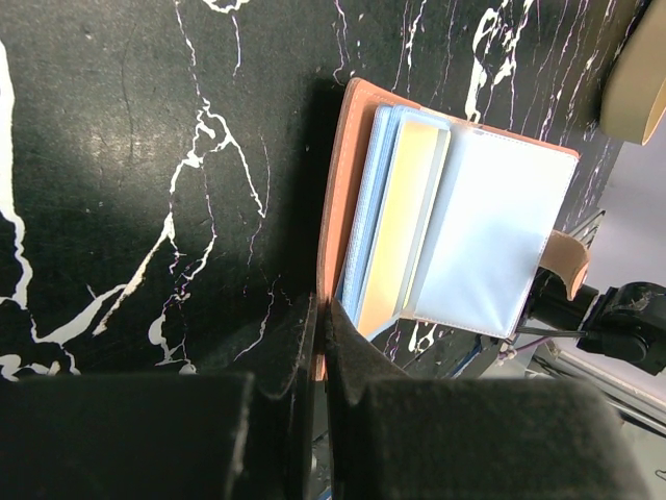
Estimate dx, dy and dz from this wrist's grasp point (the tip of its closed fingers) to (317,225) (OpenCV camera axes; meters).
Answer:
(-0.001, -0.029, 0.004)

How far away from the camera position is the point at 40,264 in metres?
0.089

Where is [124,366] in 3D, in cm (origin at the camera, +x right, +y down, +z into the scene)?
(-5.7, 3.2, 11.5)

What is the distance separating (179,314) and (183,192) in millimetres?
38

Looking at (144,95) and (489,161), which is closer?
(144,95)

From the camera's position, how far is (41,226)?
0.086 m

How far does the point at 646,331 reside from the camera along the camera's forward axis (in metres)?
0.404

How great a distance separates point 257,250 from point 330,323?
0.038 m

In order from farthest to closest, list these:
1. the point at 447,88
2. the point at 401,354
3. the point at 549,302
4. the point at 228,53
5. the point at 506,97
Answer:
1. the point at 549,302
2. the point at 401,354
3. the point at 506,97
4. the point at 447,88
5. the point at 228,53

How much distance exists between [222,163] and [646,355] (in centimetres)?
47.6

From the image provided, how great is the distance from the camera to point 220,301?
0.132 meters

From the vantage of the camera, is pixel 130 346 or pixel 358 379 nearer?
pixel 358 379

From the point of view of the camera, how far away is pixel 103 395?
0.033m

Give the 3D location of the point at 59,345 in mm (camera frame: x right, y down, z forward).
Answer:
(-65, 23, 99)

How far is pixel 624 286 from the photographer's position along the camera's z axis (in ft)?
1.490

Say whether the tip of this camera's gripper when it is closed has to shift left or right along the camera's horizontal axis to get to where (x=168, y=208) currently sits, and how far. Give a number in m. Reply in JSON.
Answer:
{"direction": "left", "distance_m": 0.039}

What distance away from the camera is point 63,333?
0.099 meters

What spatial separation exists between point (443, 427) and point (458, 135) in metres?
0.165

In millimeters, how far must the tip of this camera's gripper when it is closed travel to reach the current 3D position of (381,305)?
37

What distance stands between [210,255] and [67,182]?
0.044 meters

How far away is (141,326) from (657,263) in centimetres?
79.5

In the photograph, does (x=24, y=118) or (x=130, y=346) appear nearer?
(x=24, y=118)

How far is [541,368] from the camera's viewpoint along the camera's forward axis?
799mm

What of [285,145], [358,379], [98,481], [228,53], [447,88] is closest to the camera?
[98,481]

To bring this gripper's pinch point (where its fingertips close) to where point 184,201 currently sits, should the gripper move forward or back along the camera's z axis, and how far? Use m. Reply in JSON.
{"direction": "back", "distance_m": 0.040}

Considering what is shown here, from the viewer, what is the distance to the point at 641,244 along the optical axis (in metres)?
0.657

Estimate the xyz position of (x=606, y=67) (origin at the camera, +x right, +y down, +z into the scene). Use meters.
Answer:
(0.250, -0.165, 0.359)
